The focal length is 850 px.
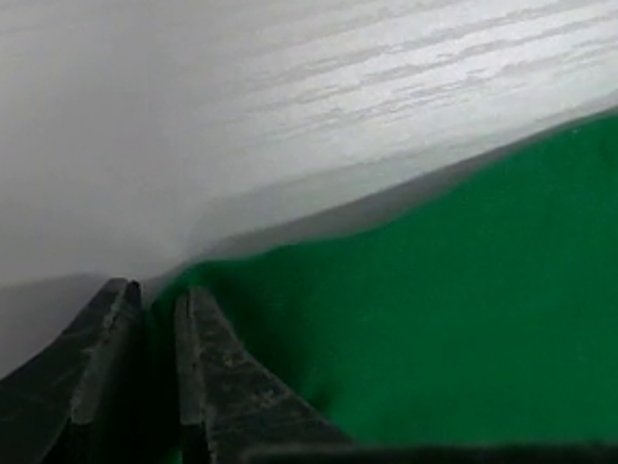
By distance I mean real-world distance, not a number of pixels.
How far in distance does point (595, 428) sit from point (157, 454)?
87 millimetres

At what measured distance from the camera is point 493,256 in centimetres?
16.5

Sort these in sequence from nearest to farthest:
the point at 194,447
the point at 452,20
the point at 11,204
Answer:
the point at 194,447
the point at 11,204
the point at 452,20

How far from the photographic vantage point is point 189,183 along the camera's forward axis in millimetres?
151

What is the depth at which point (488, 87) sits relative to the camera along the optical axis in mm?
167

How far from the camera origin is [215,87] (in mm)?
150

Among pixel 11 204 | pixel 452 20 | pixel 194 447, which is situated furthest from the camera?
pixel 452 20

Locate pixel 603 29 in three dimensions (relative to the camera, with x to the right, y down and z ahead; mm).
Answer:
(57, -40, 173)

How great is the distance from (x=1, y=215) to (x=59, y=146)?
16mm

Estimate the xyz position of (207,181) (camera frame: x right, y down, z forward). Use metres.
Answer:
(-0.019, -0.009, 0.152)

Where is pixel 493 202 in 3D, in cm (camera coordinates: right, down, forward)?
(3.4, -0.6, 16.4)

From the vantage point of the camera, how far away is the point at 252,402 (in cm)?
9.1

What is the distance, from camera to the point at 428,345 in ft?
0.54

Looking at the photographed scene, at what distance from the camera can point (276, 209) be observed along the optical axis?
156mm

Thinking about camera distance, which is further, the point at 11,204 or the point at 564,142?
the point at 564,142

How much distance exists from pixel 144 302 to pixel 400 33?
0.224 feet

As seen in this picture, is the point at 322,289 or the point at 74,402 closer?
the point at 74,402

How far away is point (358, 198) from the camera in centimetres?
16.1

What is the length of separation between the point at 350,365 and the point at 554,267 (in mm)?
44

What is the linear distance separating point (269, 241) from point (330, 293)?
14 mm

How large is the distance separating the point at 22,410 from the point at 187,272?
6.6 cm

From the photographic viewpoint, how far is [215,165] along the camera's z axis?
0.499ft

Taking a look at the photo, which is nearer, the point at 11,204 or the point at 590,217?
the point at 11,204
